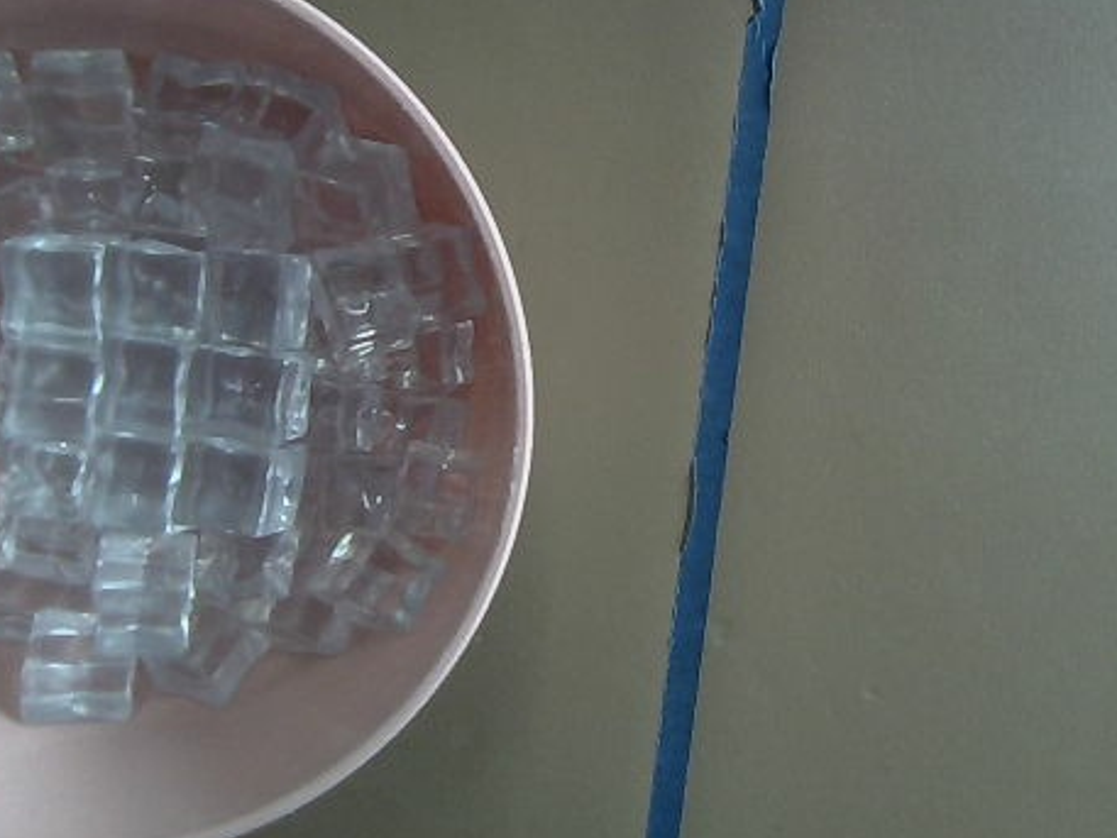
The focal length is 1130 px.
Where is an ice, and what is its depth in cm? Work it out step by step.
Pixel: (140, 587)
Endpoints: (142, 536), (142, 655)
Apparent span = 655 − 536 = 119 px
Actual span ≈ 3.1 cm
Depth = focal length × actual span ÷ apparent span = 1130 × 3.1 ÷ 119 = 29.4 cm
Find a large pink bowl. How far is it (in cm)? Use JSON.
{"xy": [179, 778], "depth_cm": 27.0}
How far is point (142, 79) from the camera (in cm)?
28.7
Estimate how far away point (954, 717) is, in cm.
34.6
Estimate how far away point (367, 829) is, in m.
0.342
